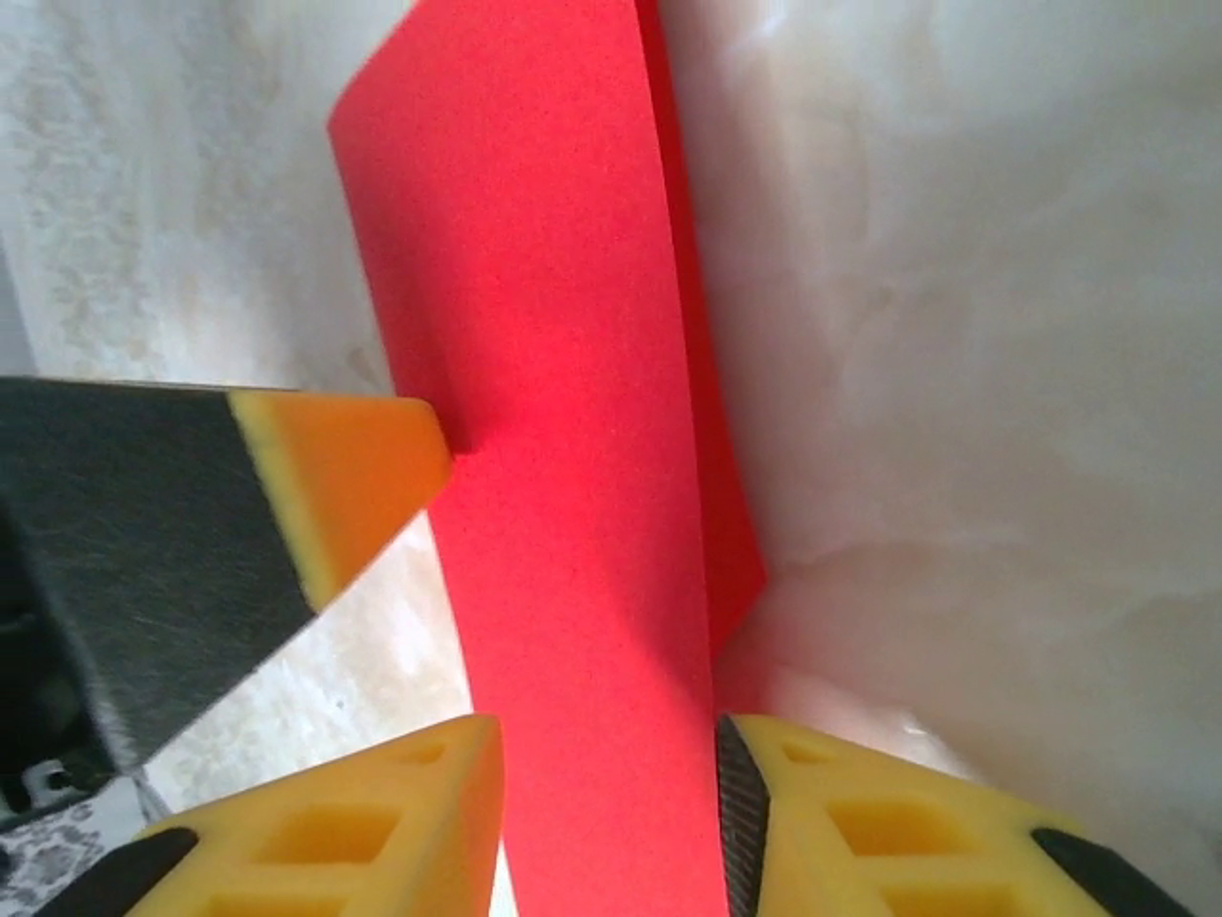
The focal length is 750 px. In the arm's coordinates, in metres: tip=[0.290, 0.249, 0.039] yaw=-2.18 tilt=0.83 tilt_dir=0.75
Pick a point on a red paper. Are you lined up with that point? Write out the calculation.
Red paper: at (510, 163)
Spot straight below the gripper: (754, 664)
Offset right in the picture ≈ -0.047 m
Offset up in the picture ≈ 0.073 m
Picture right, in the arm's axes = (cos(yaw), sin(yaw)) = (cos(-2.18), sin(-2.18)) = (-0.572, -0.820)
Picture up, in the arm's axes = (-sin(yaw), cos(yaw)) = (0.820, -0.572)
Move = offset right × picture right + offset up × picture up = -0.047 × (-0.572, -0.820) + 0.073 × (0.820, -0.572) = (0.087, -0.003) m
Target = tip + move = (0.290, 0.249) + (0.087, -0.003) = (0.377, 0.246) m
Distance to move = √(0.087² + (-0.003)²) = 0.087 m
Lined up (within 0.02 m)? 0.087 ≥ 0.02, so no
